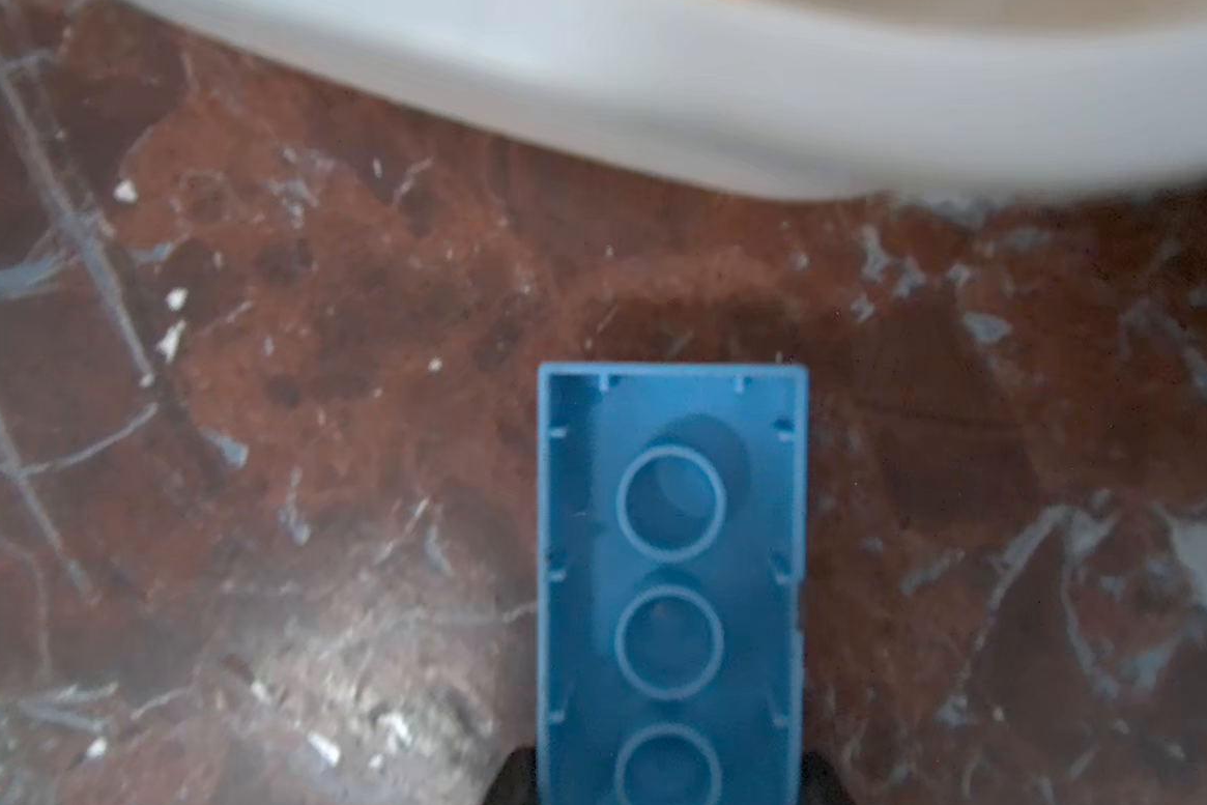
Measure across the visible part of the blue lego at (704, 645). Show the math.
True span ≈ 3.1 cm
Edge pixels: (539, 643), (802, 647)
Span in the image = √((802 − 539)² + (647 − 643)²) = 263 px
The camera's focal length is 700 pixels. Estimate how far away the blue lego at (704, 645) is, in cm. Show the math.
Distance from the camera = focal length × true span / span in the image = 700 × 3.1 / 263 = 8.3 cm
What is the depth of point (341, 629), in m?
0.100
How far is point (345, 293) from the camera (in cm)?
9.8
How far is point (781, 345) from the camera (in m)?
0.097
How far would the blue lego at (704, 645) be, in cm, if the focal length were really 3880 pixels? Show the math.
Distance from the camera = focal length × true span / span in the image = 3880 × 3.1 / 263 = 45.7 cm
